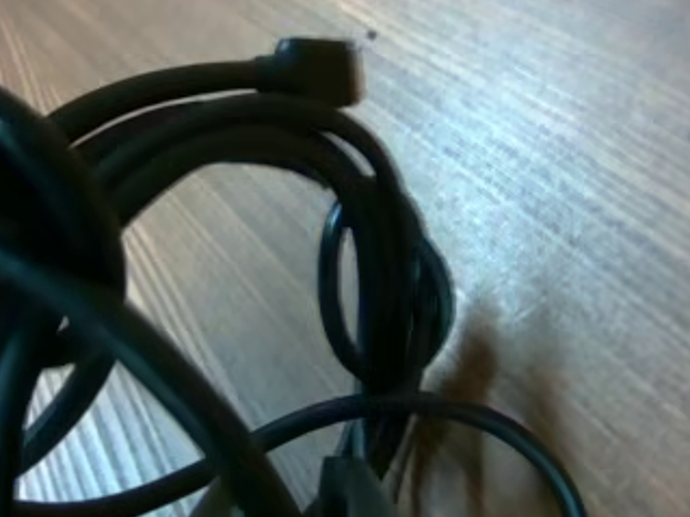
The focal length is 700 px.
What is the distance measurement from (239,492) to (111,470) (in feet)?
0.611

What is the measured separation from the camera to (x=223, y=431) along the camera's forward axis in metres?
0.080

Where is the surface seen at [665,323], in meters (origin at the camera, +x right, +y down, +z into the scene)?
(0.081, 0.016, 0.183)

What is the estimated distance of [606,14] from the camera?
0.231m

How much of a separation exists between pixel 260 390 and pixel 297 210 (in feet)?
0.219

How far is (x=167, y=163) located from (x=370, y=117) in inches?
6.43

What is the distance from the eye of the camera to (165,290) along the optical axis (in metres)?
0.269

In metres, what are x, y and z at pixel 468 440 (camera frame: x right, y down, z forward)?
(0.033, 0.049, 0.193)

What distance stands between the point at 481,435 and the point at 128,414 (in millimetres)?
130

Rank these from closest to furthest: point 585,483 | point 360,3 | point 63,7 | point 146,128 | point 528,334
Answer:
point 146,128 < point 585,483 < point 528,334 < point 360,3 < point 63,7

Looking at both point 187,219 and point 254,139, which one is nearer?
point 254,139

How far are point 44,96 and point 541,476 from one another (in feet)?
1.079

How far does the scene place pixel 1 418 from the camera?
0.262ft

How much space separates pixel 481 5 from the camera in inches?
10.13

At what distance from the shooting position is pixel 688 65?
210 mm

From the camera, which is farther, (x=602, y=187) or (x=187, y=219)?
(x=187, y=219)

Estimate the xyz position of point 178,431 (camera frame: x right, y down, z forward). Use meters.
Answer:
(-0.057, 0.059, 0.238)

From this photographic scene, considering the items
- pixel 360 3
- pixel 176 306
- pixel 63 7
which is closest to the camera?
pixel 176 306

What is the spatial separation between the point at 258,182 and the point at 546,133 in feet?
0.356

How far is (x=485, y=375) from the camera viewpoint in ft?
0.649

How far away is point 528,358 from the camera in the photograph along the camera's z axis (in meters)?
0.195

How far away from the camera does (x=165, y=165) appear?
0.103 m
